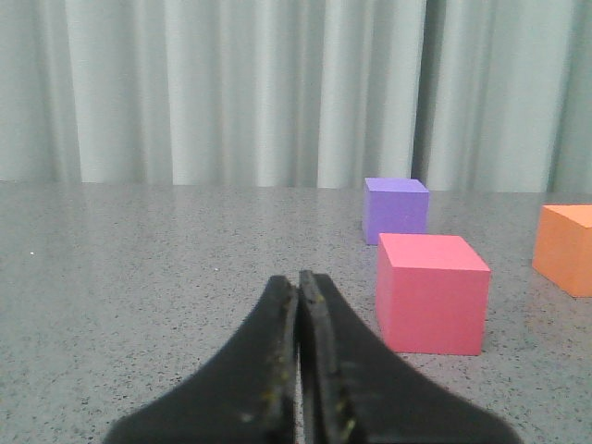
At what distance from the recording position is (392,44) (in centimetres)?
67.4

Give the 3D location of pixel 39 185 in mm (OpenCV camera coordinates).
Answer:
(-399, -25, 709)

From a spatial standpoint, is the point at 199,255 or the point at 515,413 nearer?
the point at 515,413

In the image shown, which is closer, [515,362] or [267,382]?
[267,382]

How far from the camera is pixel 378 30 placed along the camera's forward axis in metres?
0.682

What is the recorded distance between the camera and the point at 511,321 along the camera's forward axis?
33.8cm

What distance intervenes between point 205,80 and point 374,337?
2.201ft

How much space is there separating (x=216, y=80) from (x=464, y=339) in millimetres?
556

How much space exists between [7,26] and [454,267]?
2.389 ft

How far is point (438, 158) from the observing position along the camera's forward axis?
0.709 metres

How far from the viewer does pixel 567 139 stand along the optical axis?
73.1cm

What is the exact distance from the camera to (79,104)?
68.9 centimetres

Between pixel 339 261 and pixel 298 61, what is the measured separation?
15.05 inches

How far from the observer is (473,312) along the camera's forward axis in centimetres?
28.6

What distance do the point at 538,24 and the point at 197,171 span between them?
1.811 feet

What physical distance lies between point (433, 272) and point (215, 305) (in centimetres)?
16.7

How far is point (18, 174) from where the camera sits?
73.8 centimetres

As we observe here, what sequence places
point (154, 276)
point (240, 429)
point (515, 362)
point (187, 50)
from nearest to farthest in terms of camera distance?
point (240, 429)
point (515, 362)
point (154, 276)
point (187, 50)

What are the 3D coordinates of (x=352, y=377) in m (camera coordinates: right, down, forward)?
(0.009, 0.027, 0.070)

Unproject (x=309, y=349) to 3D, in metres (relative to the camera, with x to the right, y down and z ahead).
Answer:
(0.003, 0.032, 0.098)

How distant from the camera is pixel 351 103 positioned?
703 mm

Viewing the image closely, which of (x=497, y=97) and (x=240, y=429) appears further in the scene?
(x=497, y=97)

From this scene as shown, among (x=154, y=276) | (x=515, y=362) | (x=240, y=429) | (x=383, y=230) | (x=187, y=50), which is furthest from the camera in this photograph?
(x=187, y=50)
